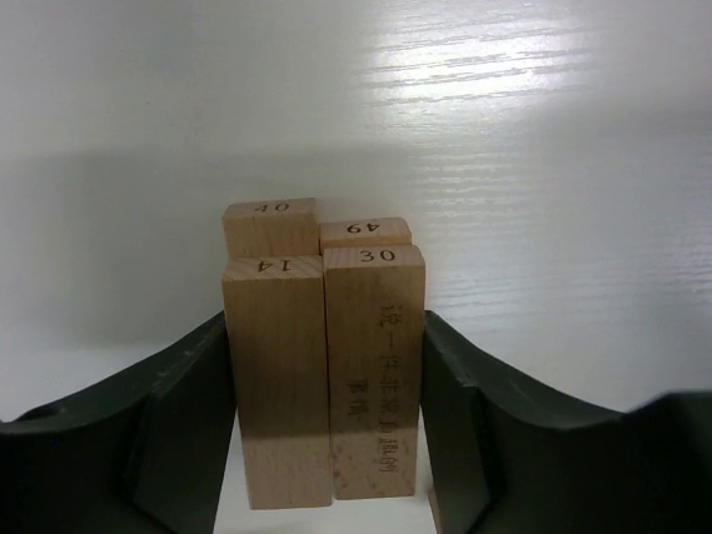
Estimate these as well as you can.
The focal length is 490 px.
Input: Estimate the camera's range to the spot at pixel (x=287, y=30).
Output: 12.0 cm
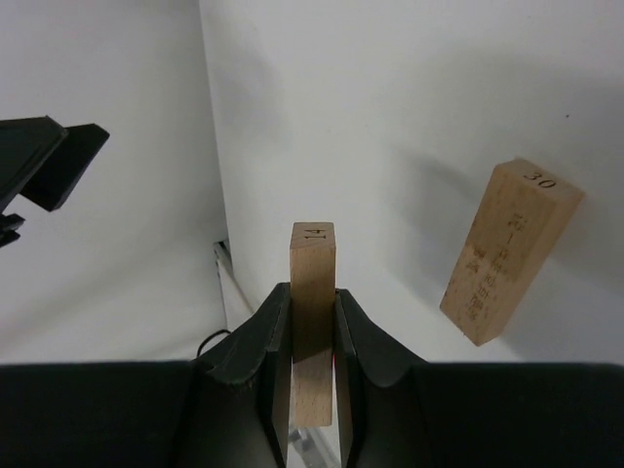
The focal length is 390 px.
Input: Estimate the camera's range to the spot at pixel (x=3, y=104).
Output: 47.3 cm
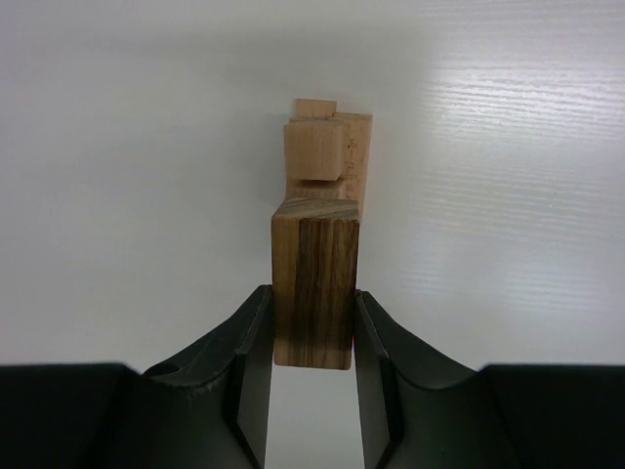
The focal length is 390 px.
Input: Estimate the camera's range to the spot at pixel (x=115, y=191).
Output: 31.4 cm
